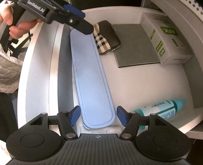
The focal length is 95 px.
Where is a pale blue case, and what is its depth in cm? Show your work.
Location: (91, 78)
Endpoints: (75, 81), (105, 75)
Apparent span = √((105 − 75)² + (81 − 75)²) = 31 px
True span ≈ 5.4 cm
Depth = focal length × true span / apparent span = 95 × 5.4 / 31 = 16.5 cm
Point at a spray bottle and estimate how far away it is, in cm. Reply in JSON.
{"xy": [161, 108], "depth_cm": 14.3}
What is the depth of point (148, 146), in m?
0.04
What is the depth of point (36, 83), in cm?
10.7
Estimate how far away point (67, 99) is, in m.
0.17
